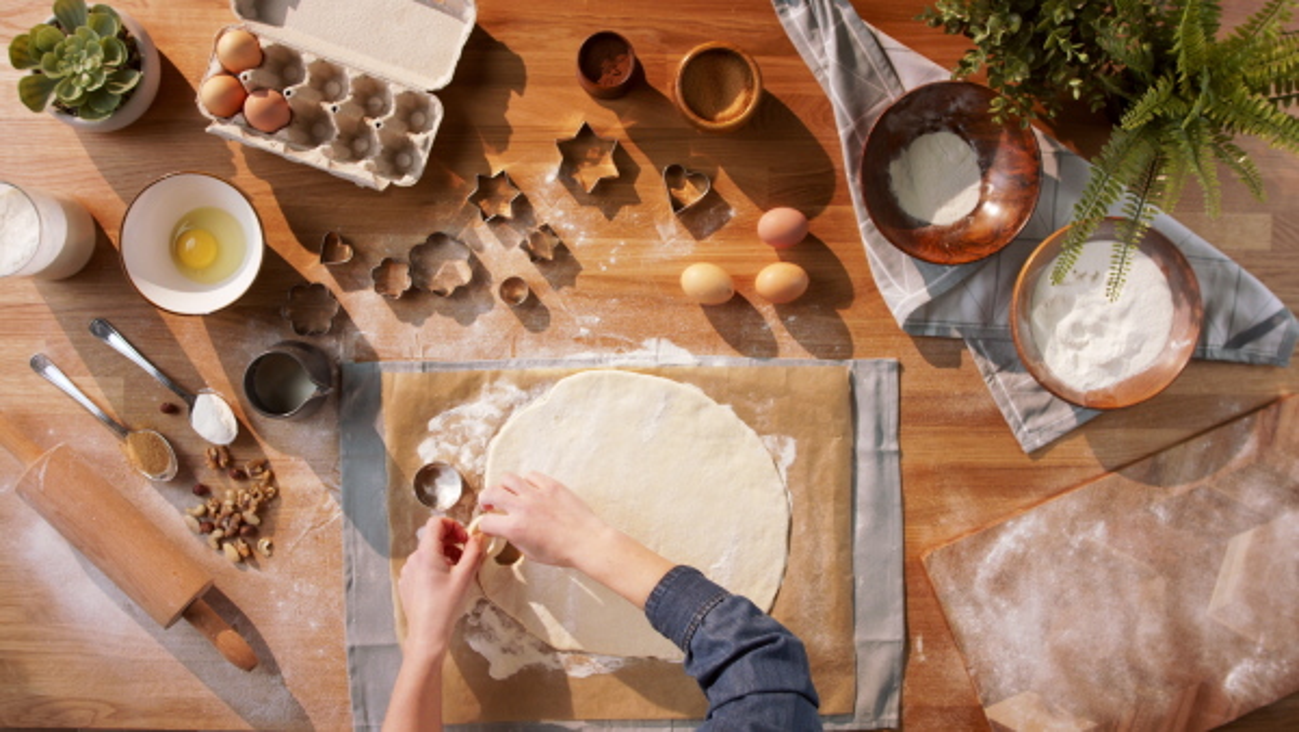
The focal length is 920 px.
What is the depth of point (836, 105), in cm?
97.1
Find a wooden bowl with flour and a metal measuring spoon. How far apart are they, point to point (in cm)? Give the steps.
Wooden bowl with flour: pixel (1105, 325), depth ≈ 93.9 cm
Metal measuring spoon: pixel (156, 373), depth ≈ 97.0 cm
Gap in the image plane ≈ 98.5 cm
Depth gap = 97.0 - 93.9 = 3.1 cm
Distance = √(gap in the image plane² + depth gap²) = √(98.5² + 3.1²) = 98.5 cm
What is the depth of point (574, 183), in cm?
99.1
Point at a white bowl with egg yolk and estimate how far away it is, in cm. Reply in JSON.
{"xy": [161, 234], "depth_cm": 94.8}
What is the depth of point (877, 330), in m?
0.989
